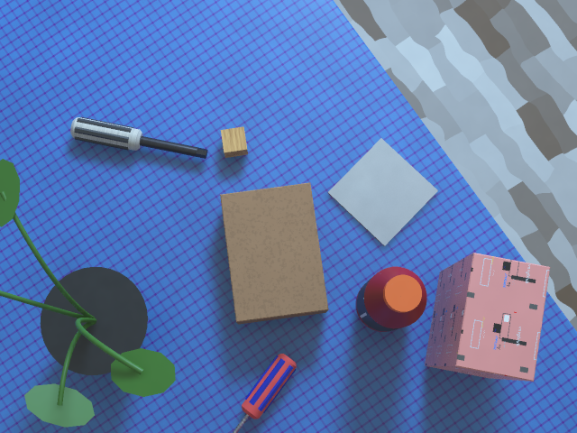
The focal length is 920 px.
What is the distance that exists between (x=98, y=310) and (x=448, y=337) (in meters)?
0.304

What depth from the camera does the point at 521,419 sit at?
879 millimetres

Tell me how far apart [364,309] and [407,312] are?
60 millimetres

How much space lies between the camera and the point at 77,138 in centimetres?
90.2

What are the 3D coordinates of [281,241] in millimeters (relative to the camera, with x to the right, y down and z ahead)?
(-6, 23, 854)

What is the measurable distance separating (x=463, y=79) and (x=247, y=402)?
117.7cm

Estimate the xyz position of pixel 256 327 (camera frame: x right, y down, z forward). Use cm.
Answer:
(-3.1, 10.8, 88.9)

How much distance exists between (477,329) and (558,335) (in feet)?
0.633

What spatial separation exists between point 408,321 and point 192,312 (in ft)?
0.731

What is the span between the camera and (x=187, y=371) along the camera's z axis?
882 mm

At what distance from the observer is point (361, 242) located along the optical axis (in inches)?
35.57

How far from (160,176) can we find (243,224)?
0.370 feet

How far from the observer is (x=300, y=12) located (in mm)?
940

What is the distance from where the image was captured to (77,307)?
75.6 cm

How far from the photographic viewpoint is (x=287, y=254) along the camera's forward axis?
2.797 ft

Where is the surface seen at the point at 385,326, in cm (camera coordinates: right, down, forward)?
(8.3, 9.4, 79.3)

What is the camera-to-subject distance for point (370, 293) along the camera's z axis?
0.785 metres

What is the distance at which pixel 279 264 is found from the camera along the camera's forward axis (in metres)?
0.851
